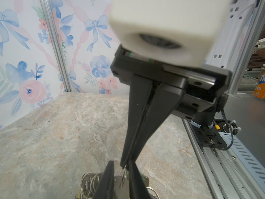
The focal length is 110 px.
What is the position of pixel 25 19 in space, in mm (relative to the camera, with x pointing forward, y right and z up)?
(506, -531, 371)

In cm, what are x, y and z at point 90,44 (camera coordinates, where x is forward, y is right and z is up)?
(66.3, -25.8, 31.3)

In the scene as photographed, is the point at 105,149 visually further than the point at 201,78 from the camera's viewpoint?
Yes

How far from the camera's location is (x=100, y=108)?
535 mm

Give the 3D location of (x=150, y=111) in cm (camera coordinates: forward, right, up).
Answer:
(9.7, 1.5, -0.9)

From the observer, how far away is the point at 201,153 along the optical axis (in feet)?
1.076

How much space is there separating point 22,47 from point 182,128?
31.30 inches

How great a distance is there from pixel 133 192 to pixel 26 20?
2.660 ft

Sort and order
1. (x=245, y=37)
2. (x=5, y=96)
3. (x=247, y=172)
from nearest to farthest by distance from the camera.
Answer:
(x=247, y=172) < (x=5, y=96) < (x=245, y=37)

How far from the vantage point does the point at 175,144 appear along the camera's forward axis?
349mm

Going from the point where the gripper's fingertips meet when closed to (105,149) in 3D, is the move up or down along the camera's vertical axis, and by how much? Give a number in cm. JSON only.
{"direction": "down", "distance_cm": 8.8}

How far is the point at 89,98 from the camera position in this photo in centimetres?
63.6

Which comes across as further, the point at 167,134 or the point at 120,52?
the point at 167,134

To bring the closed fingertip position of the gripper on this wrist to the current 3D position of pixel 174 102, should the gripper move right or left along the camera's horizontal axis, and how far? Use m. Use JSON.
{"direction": "right", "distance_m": 0.044}

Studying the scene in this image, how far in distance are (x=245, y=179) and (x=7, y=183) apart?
549 millimetres

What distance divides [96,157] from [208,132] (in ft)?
1.162

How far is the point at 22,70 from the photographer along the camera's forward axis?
19.53 inches

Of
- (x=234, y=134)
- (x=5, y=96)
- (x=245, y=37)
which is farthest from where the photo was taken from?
(x=245, y=37)

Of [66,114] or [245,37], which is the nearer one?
[66,114]

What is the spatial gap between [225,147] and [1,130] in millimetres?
783

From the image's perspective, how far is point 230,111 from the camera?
0.510 meters

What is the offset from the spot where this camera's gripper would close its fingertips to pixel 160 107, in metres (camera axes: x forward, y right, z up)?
(0.003, 0.033, 0.047)

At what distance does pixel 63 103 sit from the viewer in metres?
0.580

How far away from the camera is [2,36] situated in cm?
41.8

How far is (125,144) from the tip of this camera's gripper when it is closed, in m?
0.017

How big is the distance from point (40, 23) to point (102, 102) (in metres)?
0.545

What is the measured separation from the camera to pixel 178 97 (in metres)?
0.092
